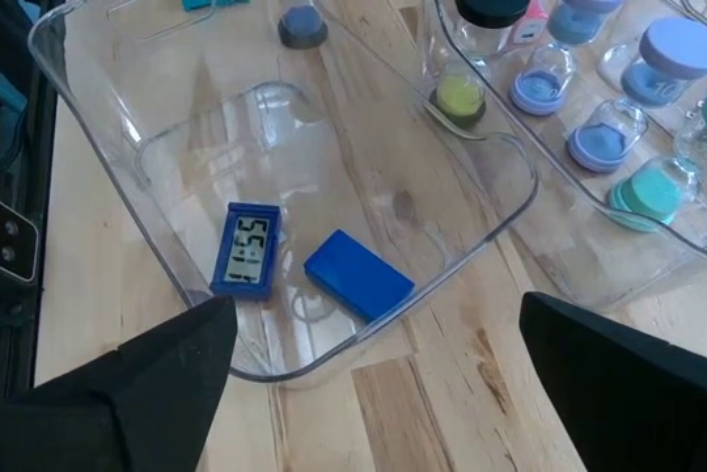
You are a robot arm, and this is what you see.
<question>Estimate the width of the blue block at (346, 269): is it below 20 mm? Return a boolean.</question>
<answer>False</answer>
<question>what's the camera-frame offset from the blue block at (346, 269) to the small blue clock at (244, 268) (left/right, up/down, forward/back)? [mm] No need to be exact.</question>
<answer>63 mm left, 1 mm up, 1 mm forward</answer>
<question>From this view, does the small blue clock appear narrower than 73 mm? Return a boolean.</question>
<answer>True</answer>
